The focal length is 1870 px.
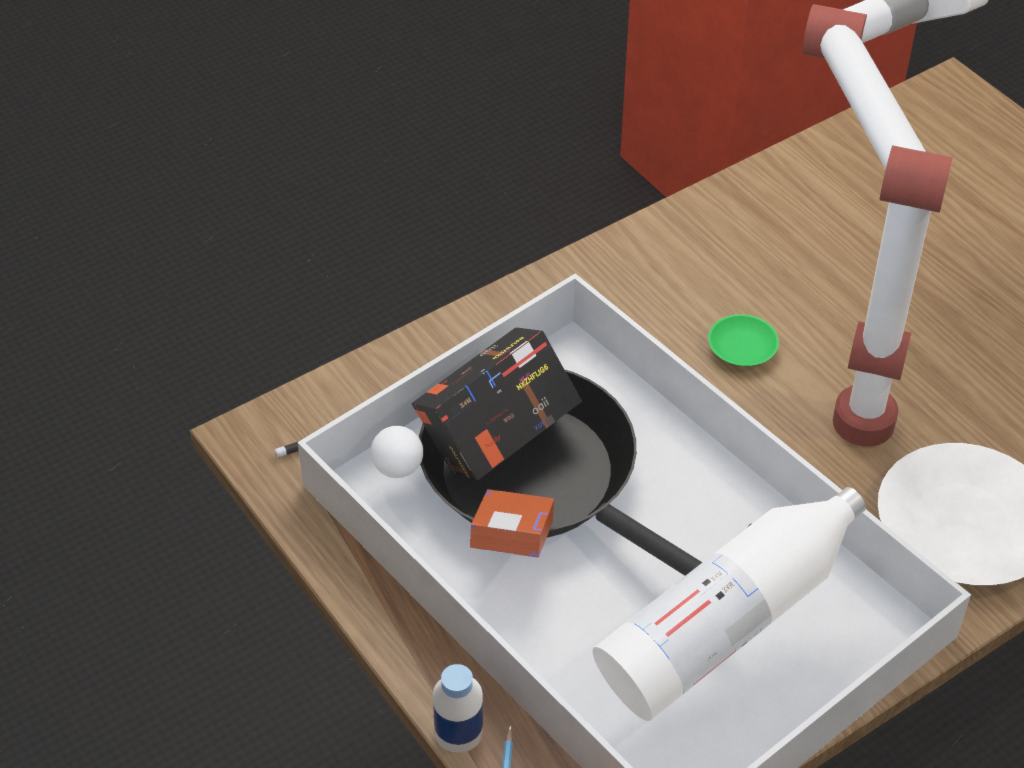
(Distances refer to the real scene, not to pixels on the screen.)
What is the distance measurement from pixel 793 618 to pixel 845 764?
0.69 meters

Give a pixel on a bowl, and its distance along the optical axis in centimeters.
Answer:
(743, 340), 221.6 centimeters

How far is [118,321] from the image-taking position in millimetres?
3112

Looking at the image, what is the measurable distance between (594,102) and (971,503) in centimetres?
162.1

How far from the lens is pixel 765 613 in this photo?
181.4 centimetres

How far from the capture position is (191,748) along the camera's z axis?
2.57 metres

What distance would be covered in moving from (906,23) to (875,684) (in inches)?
28.49

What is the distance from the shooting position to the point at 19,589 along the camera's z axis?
2.75 m

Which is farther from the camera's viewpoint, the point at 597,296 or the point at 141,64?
the point at 141,64

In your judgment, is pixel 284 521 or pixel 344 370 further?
pixel 344 370

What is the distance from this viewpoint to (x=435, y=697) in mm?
1806

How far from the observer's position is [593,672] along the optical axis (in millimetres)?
1906

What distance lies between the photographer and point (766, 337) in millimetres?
2214

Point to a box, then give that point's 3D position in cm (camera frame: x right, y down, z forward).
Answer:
(512, 523), at (0.1, 14.3, 192.1)

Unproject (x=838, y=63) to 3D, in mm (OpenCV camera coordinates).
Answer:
(338, -332, 1937)

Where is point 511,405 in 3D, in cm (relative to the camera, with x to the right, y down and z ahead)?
(-0.1, 2.3, 203.0)

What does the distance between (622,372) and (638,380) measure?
0.02m

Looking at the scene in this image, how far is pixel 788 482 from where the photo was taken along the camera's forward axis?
2038 mm

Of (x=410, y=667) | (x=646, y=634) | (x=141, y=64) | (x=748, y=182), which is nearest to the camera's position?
(x=646, y=634)
